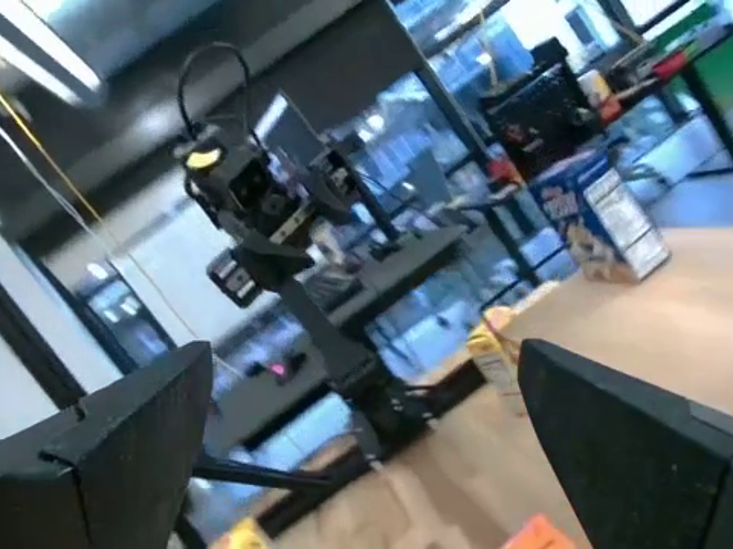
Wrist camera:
distance from fingertips to the blue cereal box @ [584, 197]? ~40.2 cm.
